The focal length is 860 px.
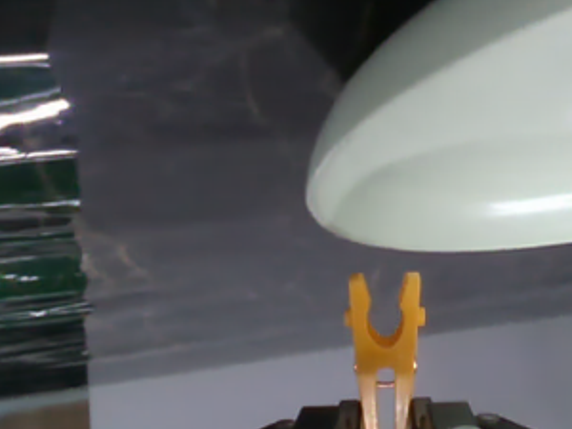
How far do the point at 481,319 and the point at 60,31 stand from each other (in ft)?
1.922

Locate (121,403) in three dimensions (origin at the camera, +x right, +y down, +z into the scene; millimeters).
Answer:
(-156, 181, 867)

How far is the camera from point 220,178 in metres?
0.275

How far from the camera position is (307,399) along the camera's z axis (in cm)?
87.4

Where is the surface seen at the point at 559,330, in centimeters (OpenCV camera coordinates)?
(29.4, 12.6, 90.5)

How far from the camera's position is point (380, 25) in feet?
0.620

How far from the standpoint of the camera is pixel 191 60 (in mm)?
195

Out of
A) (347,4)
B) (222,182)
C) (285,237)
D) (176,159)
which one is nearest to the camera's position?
(347,4)

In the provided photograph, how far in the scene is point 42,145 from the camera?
0.234 m

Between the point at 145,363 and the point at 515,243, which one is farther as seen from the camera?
the point at 145,363

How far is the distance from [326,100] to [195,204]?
0.295 ft

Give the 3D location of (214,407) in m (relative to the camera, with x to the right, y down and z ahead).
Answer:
(-0.068, 0.188, 0.869)

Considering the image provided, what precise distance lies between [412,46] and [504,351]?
797 millimetres

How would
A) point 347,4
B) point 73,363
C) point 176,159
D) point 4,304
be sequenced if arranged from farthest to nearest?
point 73,363 > point 4,304 > point 176,159 > point 347,4

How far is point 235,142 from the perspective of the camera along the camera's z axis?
0.248m

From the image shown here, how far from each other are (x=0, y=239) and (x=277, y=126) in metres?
0.121

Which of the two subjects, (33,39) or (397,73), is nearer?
(397,73)

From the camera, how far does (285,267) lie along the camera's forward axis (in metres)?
0.414

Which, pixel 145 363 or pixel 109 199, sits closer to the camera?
pixel 109 199

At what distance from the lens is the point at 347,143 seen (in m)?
0.167

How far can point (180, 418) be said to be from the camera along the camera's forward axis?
868 mm

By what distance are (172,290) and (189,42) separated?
0.258 meters
